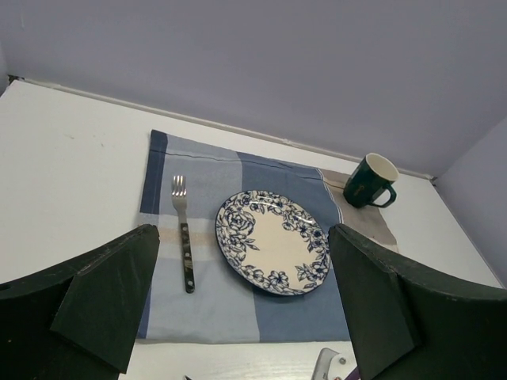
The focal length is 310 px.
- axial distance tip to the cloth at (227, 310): 2.6 inches
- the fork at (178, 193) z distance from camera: 21.4 inches
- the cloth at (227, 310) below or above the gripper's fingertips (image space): below
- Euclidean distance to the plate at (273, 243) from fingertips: 15.9 inches
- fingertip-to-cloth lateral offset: 1.3 inches to the left
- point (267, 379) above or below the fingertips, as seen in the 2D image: below
